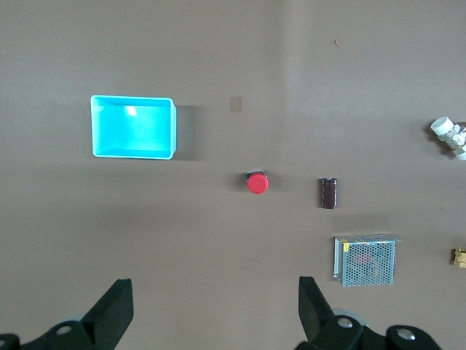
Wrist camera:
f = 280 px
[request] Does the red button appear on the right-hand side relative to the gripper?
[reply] Yep
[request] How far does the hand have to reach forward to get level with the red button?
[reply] The remaining forward travel before the fingers are even with the red button is 360 millimeters.
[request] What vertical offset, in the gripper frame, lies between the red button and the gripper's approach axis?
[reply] The TCP, moving up or down in the tool frame to center on the red button, needs to go 24 millimeters up.
